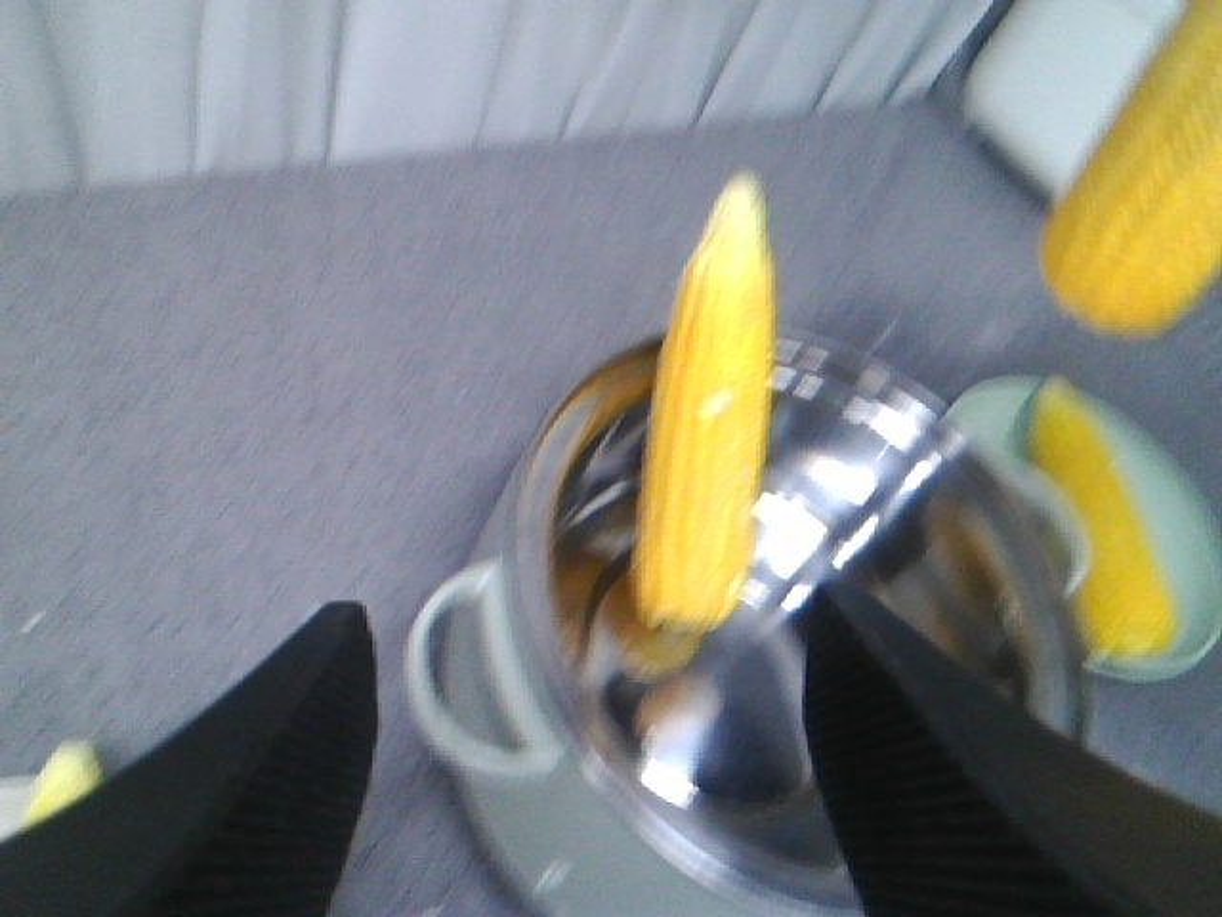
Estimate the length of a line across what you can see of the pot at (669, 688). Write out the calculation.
True span ≈ 26.4 cm
Edge pixels: (488, 839), (966, 444)
Apparent span = √((966 - 488)² + (839 - 444)²) = 620 px
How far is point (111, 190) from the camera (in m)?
0.56
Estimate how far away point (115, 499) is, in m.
0.45
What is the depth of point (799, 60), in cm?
78.9
